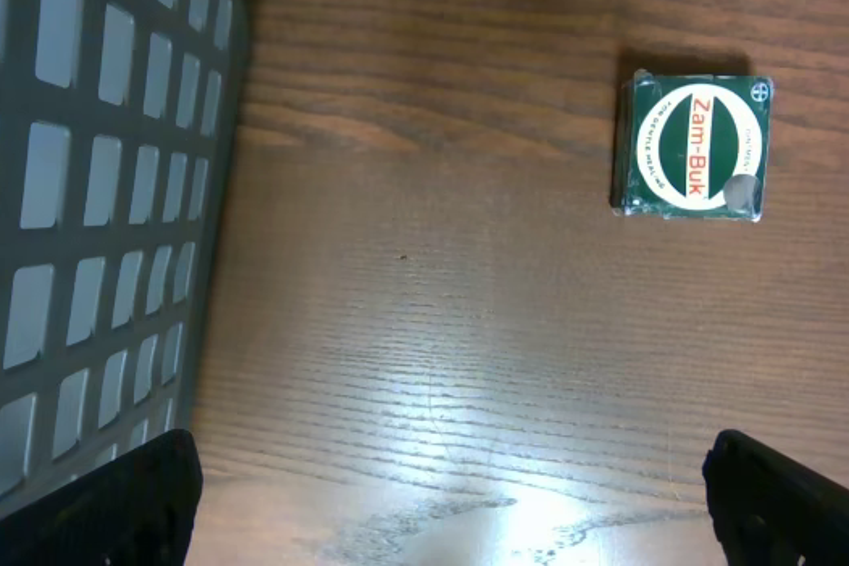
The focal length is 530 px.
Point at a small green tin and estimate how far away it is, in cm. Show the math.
Pixel: (693, 133)
Opposite edges: (618, 140), (768, 150)
Span in the image = √((768 - 618)² + (150 - 140)²) = 150 px
Real span ≈ 6.5 cm
Depth = focal length × real span / span in the image = 530 × 6.5 / 150 = 23.0 cm
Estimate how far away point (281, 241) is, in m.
0.27
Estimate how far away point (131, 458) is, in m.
0.08
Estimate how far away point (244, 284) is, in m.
0.28
